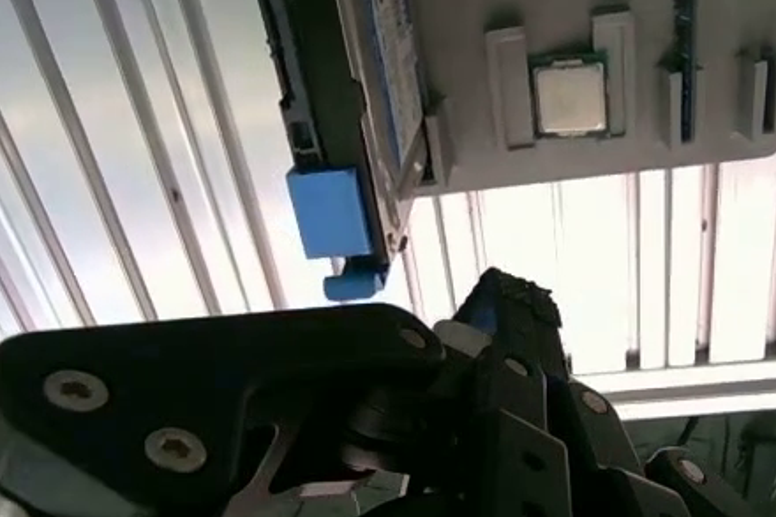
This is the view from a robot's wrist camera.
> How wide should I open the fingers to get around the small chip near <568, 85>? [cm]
Maybe 3.1 cm.
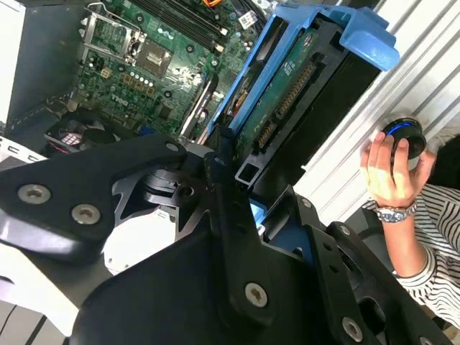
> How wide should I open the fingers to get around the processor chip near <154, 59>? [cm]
Maybe 4.1 cm.
